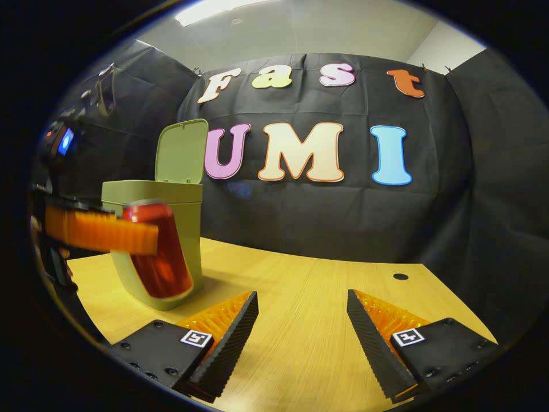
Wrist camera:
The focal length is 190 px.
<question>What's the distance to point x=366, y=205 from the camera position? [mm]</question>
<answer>647 millimetres</answer>
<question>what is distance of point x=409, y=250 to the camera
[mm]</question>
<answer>579 millimetres</answer>
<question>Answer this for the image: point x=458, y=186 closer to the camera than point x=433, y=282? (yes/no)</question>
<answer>no</answer>
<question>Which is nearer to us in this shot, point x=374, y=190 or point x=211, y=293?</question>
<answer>point x=211, y=293</answer>
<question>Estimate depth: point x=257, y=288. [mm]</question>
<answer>458 millimetres</answer>
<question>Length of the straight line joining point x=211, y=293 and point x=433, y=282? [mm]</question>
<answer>683 millimetres</answer>
